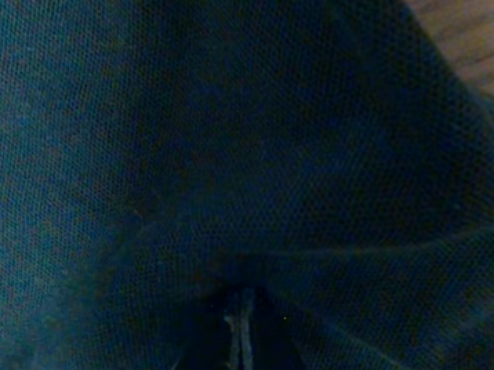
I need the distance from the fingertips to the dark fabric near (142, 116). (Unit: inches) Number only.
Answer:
1.9
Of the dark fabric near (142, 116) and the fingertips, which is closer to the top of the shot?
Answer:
the dark fabric near (142, 116)
